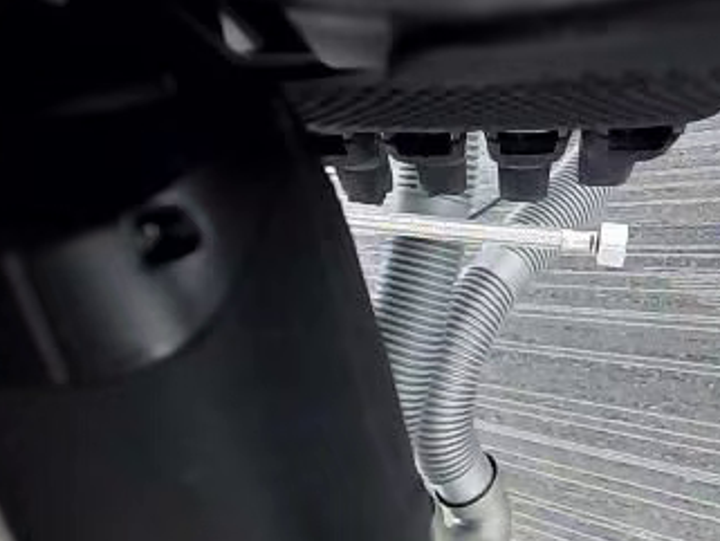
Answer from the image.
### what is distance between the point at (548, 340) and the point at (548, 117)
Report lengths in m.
0.761 m.

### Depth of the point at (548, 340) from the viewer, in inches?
31.5 in.

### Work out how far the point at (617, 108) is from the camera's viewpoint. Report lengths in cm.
7.1 cm.

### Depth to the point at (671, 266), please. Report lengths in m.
0.671 m.

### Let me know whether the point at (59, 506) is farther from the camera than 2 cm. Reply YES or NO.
YES.

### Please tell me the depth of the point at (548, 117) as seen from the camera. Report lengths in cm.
7.6 cm.

